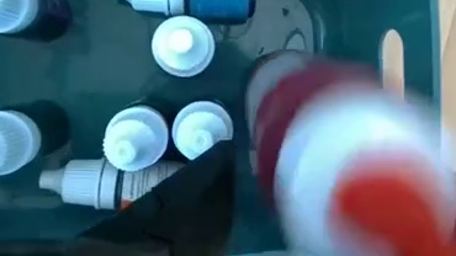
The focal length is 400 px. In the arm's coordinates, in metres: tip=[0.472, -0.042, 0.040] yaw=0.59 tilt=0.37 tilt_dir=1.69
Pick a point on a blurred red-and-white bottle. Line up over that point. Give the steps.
Blurred red-and-white bottle: pixel (366, 179)
Going straight down, the gripper lands at: (312, 160)
Offset right in the image ≈ -0.003 m
Offset up in the image ≈ 0.006 m (measured parallel to the ground, though from here the point appears below the landing spot)
Image right, in the arm's axes = (cos(yaw), sin(yaw)) = (cos(0.59), sin(0.59)) = (0.831, 0.556)
Image up, in the arm's axes = (-sin(yaw), cos(yaw)) = (-0.556, 0.831)
Move = offset right × image right + offset up × image up = -0.003 × (0.831, 0.556) + 0.006 × (-0.556, 0.831) = (-0.006, 0.003) m
New position = tip + move = (0.472, -0.042) + (-0.006, 0.003) = (0.466, -0.039) m
Length of the move = √((-0.006)² + 0.003²) = 0.007 m
Already lined up (within 0.02 m)? 0.007 < 0.02, so yes
